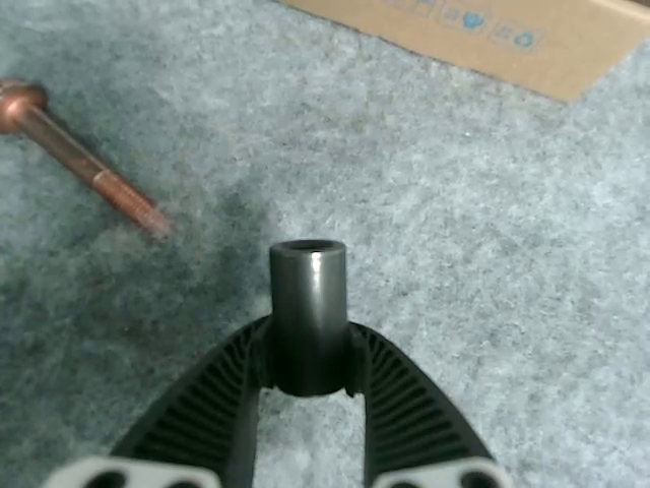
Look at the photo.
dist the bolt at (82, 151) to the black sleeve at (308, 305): 9.9 centimeters
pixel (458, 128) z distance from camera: 19.4 centimeters
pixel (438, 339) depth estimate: 16.9 centimeters
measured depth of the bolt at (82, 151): 15.4 centimeters
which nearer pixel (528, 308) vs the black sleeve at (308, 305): the black sleeve at (308, 305)
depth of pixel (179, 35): 18.0 centimeters
